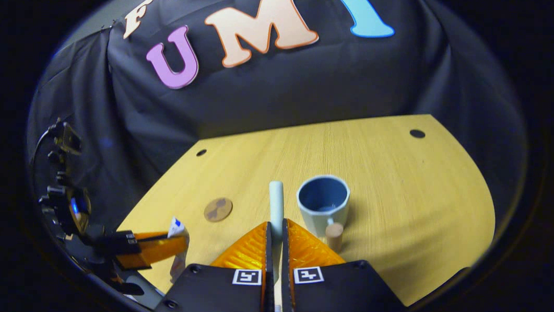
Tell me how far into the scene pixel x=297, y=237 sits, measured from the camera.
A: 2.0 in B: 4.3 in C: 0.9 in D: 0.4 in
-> B
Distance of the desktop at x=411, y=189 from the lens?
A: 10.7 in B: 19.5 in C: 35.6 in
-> A
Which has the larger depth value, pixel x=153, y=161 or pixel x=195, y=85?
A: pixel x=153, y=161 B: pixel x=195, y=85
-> A
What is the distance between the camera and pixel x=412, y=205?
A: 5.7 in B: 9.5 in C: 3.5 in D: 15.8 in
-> B
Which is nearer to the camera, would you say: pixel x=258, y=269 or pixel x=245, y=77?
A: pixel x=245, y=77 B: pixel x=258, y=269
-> B
